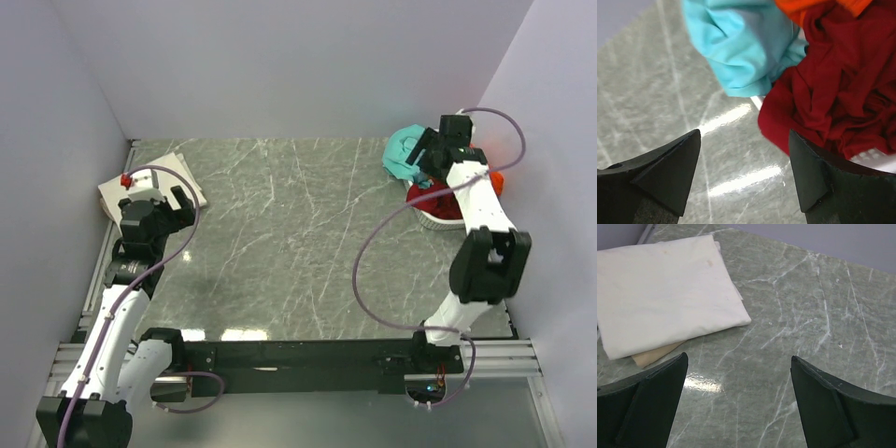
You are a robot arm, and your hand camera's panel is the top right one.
(1) For the log: distance between the spot at (829,128) and the white lattice basket at (877,161)?
[A] 0.043 metres
[B] 0.064 metres
Solution: B
(2) Distance, the spot at (847,89) to the spot at (666,116)?
[A] 0.332 metres
[B] 0.231 metres
Solution: A
(3) If I'm looking through this camera, how far away is the spot at (880,18)?
[A] 0.319 metres
[B] 0.972 metres
[C] 0.556 metres
[D] 0.182 metres
Solution: D
